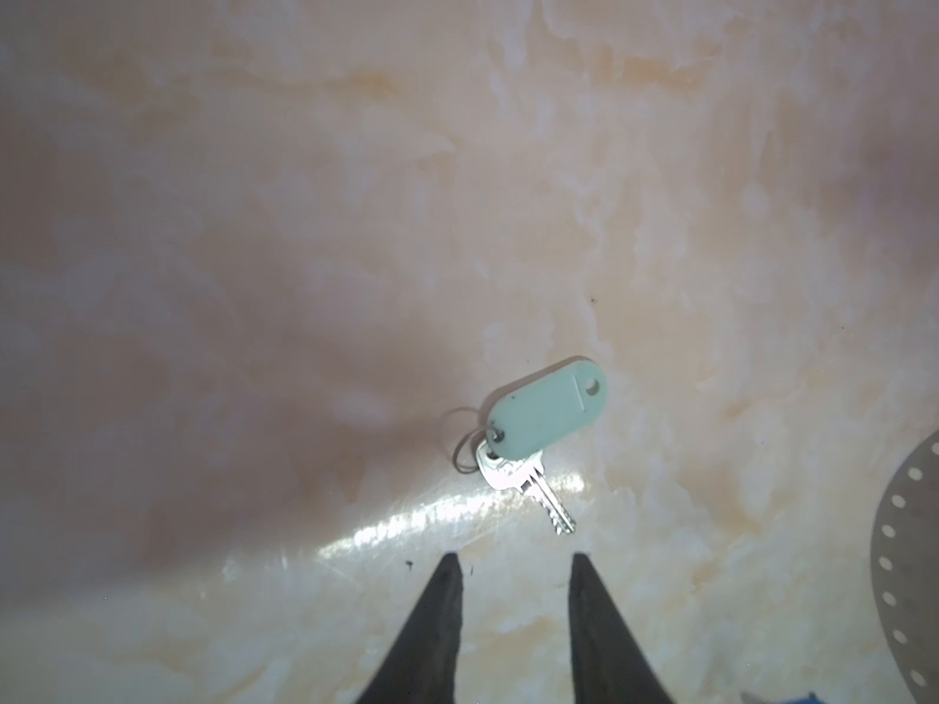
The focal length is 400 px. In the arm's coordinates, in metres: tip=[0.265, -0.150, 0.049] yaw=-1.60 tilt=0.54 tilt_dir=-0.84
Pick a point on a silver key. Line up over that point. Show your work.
Silver key: at (522, 481)
Going straight down, the gripper lands at: (465, 496)
Gap right in the image ≈ 0.021 m
Gap up in the image ≈ 0.002 m
Image right, in the arm's axes = (cos(yaw), sin(yaw)) = (cos(-1.60), sin(-1.60)) = (-0.029, -1.000)
Image up, in the arm's axes = (-sin(yaw), cos(yaw)) = (1.000, -0.029)
Move = gap right × image right + gap up × image up = 0.021 × (-0.029, -1.000) + 0.002 × (1.000, -0.029) = (0.001, -0.021) m
New position = tip + move = (0.265, -0.150) + (0.001, -0.021) = (0.266, -0.171) m
Distance to move = √(0.001² + (-0.021)²) = 0.021 m
Already lined up (within 0.02 m)? 0.021 ≥ 0.02, so no
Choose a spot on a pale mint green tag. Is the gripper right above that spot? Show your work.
Pale mint green tag: at (546, 412)
Going straight down, the gripper lands at: (465, 496)
Gap right in the image ≈ 0.029 m
Gap up in the image ≈ 0.025 m
Image right, in the arm's axes = (cos(yaw), sin(yaw)) = (cos(-1.60), sin(-1.60)) = (-0.029, -1.000)
Image up, in the arm's axes = (-sin(yaw), cos(yaw)) = (1.000, -0.029)
Move = gap right × image right + gap up × image up = 0.029 × (-0.029, -1.000) + 0.025 × (1.000, -0.029) = (0.024, -0.030) m
New position = tip + move = (0.265, -0.150) + (0.024, -0.030) = (0.289, -0.180) m
Distance to move = √(0.024² + (-0.030)²) = 0.038 m
Lined up (within 0.02 m)? 0.038 ≥ 0.02, so no
